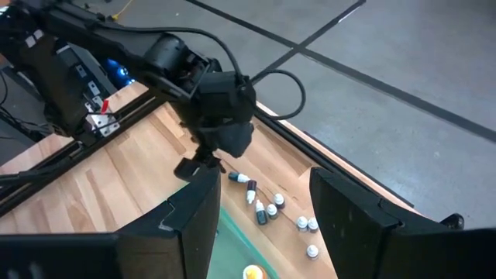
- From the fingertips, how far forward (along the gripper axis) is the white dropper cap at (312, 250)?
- 0.242 m
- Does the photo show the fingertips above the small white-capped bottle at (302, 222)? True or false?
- True
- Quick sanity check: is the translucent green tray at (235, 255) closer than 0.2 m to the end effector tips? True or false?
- False
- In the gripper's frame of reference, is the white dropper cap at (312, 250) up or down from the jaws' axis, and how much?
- Down by 0.280 m
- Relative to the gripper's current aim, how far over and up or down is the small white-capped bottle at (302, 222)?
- Right by 0.088 m and down by 0.240 m
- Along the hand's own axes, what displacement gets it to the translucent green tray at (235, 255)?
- Left by 0.032 m, down by 0.314 m and forward by 0.265 m
